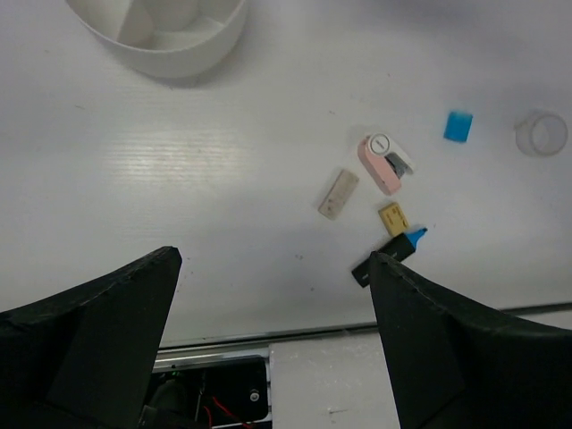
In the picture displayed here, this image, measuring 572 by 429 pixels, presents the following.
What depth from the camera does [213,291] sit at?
37.8 cm

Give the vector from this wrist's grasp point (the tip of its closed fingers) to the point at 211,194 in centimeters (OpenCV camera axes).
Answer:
(-7.2, -4.1, 21.8)

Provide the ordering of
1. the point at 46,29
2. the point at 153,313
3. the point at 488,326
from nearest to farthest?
the point at 488,326, the point at 153,313, the point at 46,29

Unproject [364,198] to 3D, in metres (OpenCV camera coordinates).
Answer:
(0.088, -0.021, 0.394)

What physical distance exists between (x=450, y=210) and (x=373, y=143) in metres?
0.133

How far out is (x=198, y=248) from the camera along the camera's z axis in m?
0.371

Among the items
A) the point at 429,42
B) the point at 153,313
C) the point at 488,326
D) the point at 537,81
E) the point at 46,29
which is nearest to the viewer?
the point at 488,326

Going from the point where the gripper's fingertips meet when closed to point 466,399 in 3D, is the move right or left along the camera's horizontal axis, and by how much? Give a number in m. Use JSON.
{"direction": "right", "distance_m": 0.042}

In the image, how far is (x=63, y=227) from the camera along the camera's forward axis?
1.140 feet

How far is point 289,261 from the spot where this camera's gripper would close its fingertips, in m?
0.241

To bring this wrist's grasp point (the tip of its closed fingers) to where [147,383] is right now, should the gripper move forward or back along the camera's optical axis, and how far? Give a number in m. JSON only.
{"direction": "back", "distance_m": 0.030}

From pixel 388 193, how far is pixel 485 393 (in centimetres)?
33.6

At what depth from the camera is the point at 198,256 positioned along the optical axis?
0.372 metres

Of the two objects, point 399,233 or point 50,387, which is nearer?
point 50,387

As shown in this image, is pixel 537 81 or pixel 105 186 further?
pixel 537 81

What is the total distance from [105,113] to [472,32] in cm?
40.8

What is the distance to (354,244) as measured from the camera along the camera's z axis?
0.398 metres

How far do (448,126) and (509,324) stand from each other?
379 mm

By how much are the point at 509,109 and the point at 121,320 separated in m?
0.468

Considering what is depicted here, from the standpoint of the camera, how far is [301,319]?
0.397 metres

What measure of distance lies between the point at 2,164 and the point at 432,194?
0.449m

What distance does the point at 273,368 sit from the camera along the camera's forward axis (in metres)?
0.389

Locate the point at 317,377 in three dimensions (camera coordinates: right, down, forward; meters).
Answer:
(0.036, 0.183, 0.400)

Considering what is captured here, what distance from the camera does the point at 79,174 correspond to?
0.345 metres

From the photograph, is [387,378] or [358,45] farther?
[387,378]

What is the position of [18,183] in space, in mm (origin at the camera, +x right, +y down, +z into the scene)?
(-260, -33, 337)

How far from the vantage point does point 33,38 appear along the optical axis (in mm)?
327
